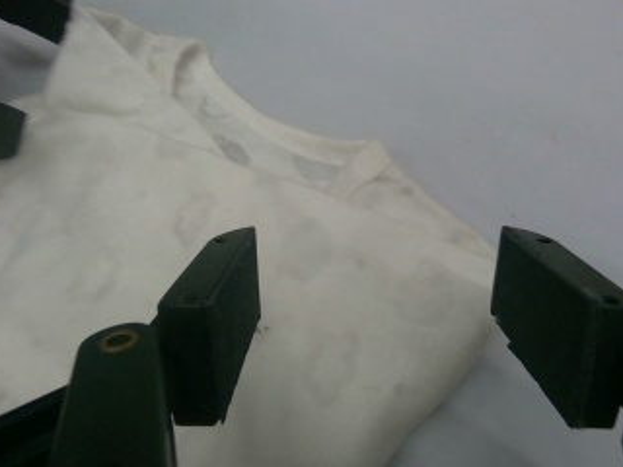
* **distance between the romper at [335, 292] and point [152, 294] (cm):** 5
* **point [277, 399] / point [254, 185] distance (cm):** 8
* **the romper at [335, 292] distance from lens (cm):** 13
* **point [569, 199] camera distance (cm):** 14
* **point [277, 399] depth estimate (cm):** 9
